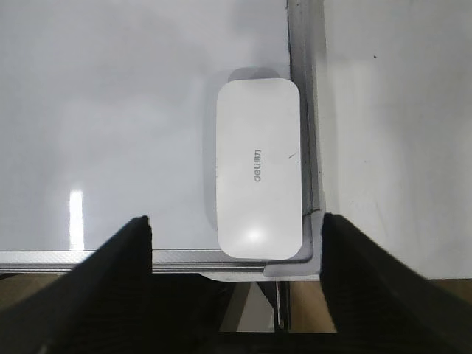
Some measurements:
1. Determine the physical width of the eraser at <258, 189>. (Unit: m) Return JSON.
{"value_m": 0.063}
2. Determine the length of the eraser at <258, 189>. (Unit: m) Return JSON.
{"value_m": 0.137}
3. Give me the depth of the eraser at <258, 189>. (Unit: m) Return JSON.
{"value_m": 0.266}
